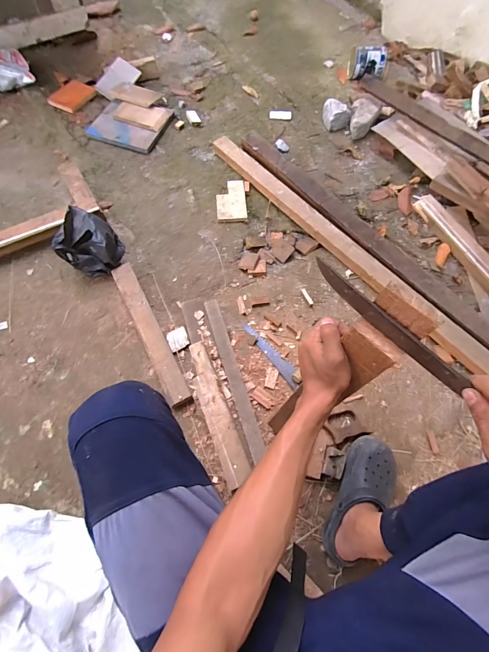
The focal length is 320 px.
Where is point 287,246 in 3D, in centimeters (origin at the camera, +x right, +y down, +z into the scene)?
(14.2, -26.2, 105.6)

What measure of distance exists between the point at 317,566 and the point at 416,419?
427 mm

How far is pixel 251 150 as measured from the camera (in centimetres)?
114.8

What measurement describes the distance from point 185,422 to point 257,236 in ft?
2.120

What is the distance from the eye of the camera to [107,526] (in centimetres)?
33.1

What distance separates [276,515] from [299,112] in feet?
4.754

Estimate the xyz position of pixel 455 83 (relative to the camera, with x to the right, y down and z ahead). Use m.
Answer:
(0.840, -0.964, 1.272)

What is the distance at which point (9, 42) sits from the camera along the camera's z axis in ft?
4.520

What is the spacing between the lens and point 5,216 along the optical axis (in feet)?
3.684

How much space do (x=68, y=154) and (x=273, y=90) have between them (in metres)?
0.873

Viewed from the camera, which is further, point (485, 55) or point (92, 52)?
point (92, 52)

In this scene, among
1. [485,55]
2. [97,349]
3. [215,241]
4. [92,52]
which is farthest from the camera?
[92,52]

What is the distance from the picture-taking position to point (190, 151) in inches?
48.00

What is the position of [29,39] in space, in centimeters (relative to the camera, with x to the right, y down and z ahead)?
(-94.9, -126.6, 141.3)

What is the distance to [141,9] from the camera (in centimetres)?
157.2

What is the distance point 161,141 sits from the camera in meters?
1.227

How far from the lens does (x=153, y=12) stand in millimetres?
1572

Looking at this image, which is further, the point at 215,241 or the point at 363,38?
the point at 363,38

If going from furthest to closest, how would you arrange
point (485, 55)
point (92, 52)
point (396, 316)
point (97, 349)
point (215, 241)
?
1. point (92, 52)
2. point (485, 55)
3. point (215, 241)
4. point (97, 349)
5. point (396, 316)

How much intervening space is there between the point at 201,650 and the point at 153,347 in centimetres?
66.9

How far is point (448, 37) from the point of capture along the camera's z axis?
134.0 cm

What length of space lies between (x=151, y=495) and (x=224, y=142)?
3.933 feet

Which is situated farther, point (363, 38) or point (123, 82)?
point (363, 38)
